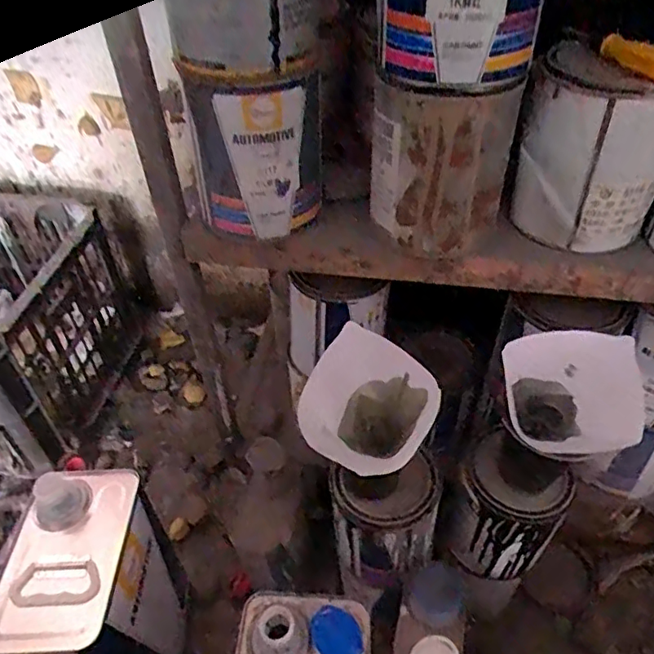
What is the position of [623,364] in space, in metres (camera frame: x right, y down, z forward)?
(0.258, 0.033, 0.489)

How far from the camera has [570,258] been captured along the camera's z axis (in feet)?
1.504

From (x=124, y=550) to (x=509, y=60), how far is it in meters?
0.511

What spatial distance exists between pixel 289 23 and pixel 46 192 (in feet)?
2.329

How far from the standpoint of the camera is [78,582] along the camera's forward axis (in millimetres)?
494

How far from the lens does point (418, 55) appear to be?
0.369 metres

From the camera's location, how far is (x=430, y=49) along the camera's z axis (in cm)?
36.5

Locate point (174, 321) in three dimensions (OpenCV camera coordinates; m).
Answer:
(-0.292, -0.010, 1.082)

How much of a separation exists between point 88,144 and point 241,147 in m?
0.540

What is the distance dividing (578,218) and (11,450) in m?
0.762

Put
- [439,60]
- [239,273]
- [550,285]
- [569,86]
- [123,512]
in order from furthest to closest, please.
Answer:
1. [239,273]
2. [123,512]
3. [550,285]
4. [569,86]
5. [439,60]

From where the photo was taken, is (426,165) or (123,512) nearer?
(426,165)

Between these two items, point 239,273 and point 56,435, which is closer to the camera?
point 56,435

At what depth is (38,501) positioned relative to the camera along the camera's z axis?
21.15 inches

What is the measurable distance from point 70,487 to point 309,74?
0.434 m

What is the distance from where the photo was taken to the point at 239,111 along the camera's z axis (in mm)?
429

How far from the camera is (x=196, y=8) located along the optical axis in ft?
1.299

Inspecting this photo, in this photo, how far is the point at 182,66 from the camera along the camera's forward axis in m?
0.425

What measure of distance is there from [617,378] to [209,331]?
2.446 feet

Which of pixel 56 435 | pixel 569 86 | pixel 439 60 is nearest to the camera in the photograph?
pixel 439 60

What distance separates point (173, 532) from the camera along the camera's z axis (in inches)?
30.67

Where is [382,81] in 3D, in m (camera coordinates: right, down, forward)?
(0.041, -0.180, 0.414)
